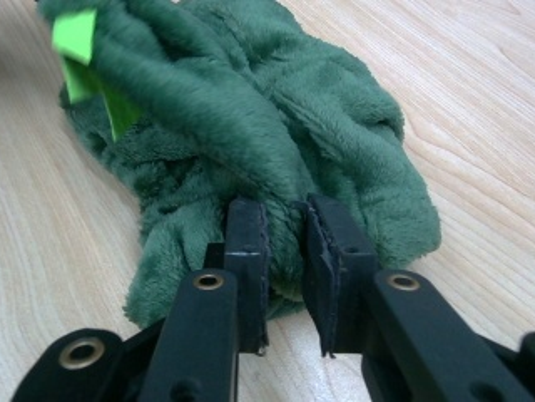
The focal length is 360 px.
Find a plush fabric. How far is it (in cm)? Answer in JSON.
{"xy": [268, 126], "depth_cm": 10.2}
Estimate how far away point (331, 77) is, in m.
0.13
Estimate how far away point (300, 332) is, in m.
0.14
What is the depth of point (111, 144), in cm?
15.9
